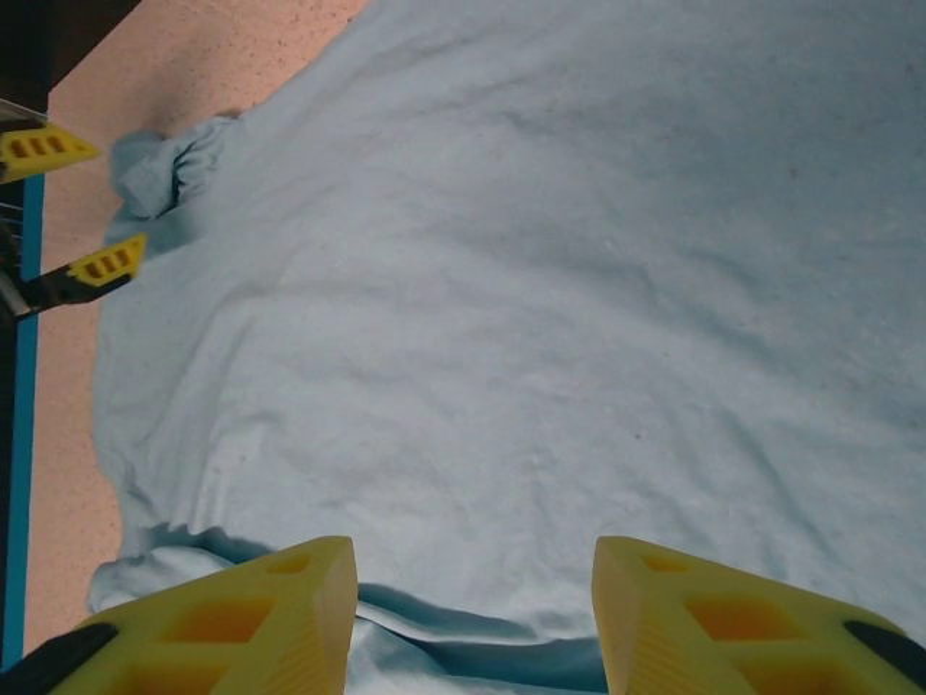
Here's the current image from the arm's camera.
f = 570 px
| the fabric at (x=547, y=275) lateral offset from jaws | right 1.4 inches |
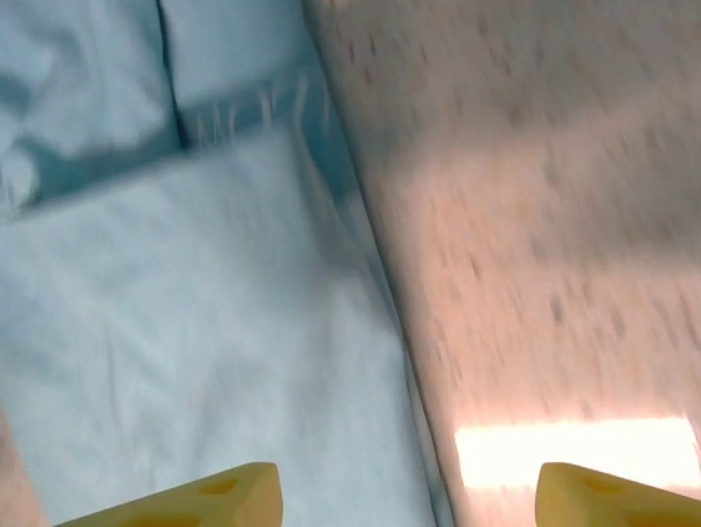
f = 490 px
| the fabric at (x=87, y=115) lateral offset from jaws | left 4.0 inches |
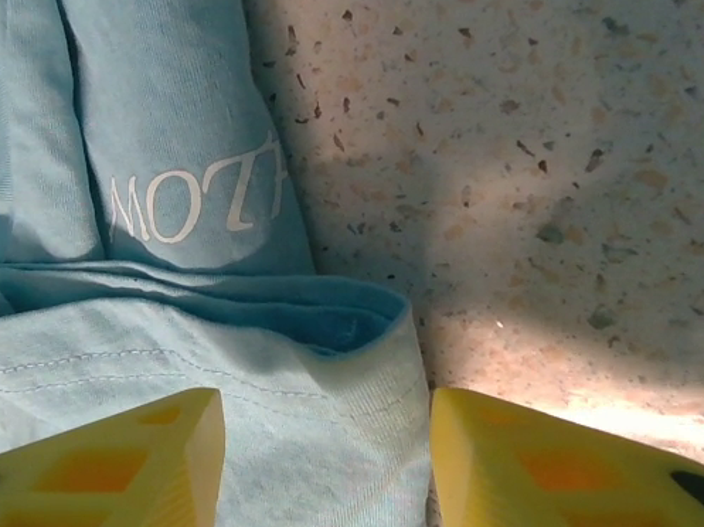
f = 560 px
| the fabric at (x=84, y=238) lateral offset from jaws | left 2.2 inches |
